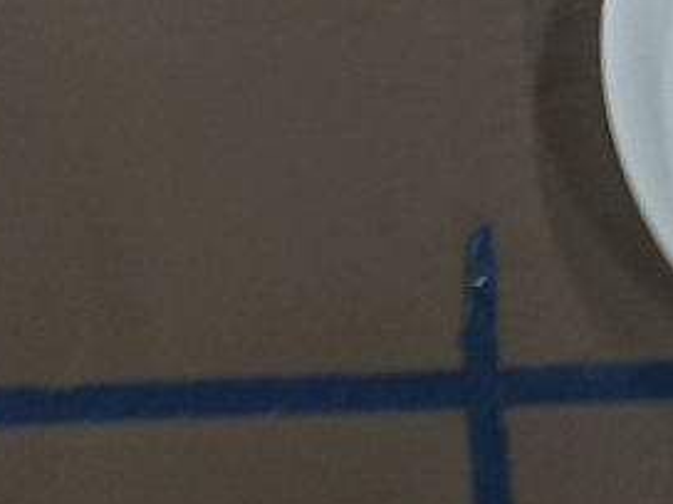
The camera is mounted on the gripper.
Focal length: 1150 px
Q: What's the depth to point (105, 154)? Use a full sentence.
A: Seen from the camera, point (105, 154) lies at a depth of 0.282 metres.
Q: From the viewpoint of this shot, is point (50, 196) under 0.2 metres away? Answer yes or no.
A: no
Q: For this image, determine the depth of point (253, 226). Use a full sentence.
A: Seen from the camera, point (253, 226) lies at a depth of 0.283 metres.
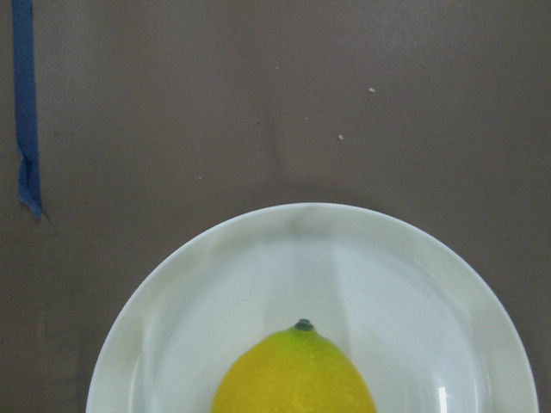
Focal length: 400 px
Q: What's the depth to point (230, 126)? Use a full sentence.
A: Seen from the camera, point (230, 126) lies at a depth of 0.192 metres.
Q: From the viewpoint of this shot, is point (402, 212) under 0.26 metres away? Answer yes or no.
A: yes
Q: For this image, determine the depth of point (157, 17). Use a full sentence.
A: Seen from the camera, point (157, 17) lies at a depth of 0.194 metres.
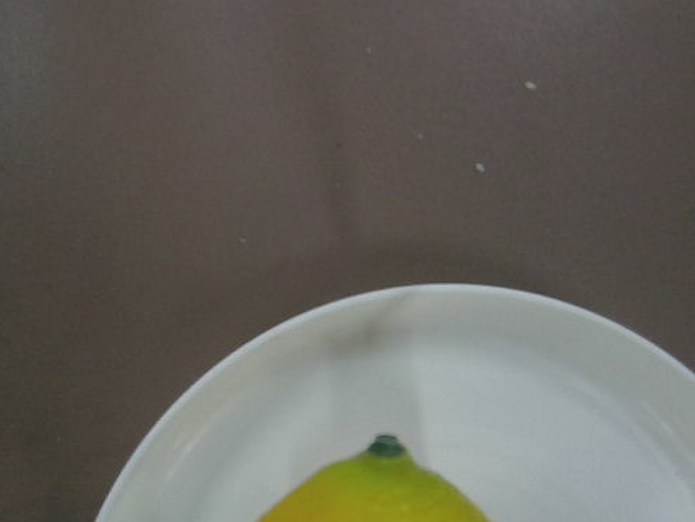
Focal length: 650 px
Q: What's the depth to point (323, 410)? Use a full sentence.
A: Seen from the camera, point (323, 410) lies at a depth of 0.173 metres.
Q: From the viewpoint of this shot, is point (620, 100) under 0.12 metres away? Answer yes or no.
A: no
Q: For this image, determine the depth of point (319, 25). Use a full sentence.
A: Seen from the camera, point (319, 25) lies at a depth of 0.187 metres.
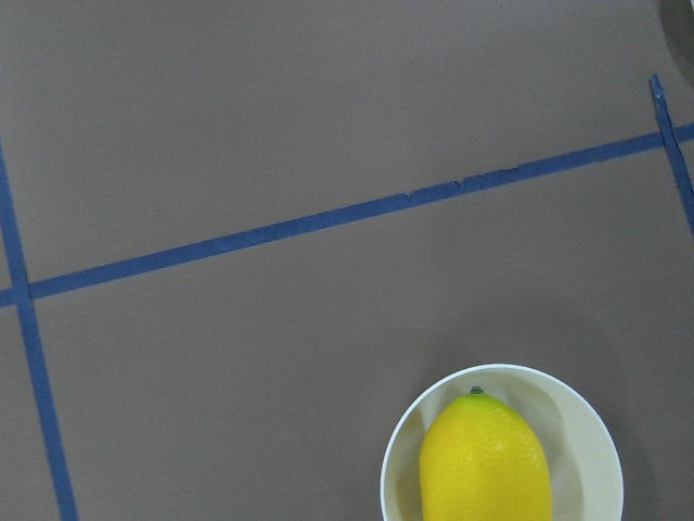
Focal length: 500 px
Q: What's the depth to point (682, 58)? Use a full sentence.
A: Seen from the camera, point (682, 58) lies at a depth of 0.316 metres.
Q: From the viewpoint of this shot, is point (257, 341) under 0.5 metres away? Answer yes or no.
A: yes
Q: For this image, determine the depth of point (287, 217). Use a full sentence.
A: Seen from the camera, point (287, 217) lies at a depth of 0.302 metres.
